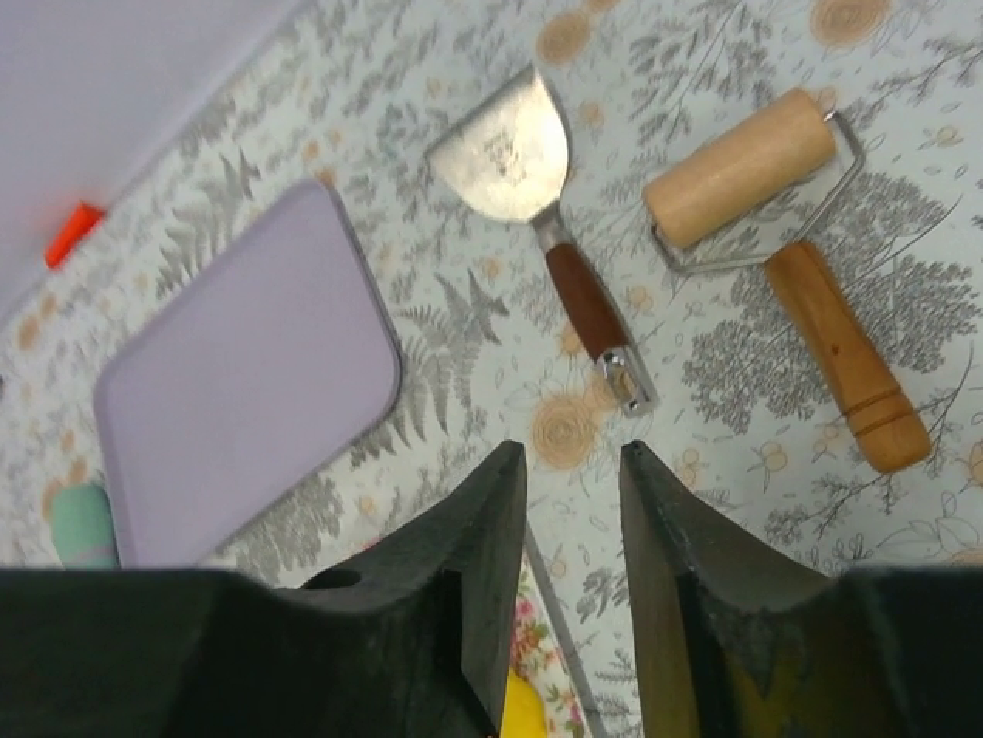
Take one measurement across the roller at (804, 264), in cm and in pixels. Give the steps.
Real size ≈ 18.1 cm
Edge pixels: (722, 136), (926, 455)
Apparent size = √((926 − 722)² + (455 − 136)²) = 379 px
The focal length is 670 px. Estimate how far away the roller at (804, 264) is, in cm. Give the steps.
Depth = focal length × real size / apparent size = 670 × 18.1 / 379 = 32.0 cm
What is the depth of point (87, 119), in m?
0.620
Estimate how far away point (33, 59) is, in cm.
55.8
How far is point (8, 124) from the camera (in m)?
0.593
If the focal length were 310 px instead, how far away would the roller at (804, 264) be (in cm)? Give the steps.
Depth = focal length × real size / apparent size = 310 × 18.1 / 379 = 14.8 cm
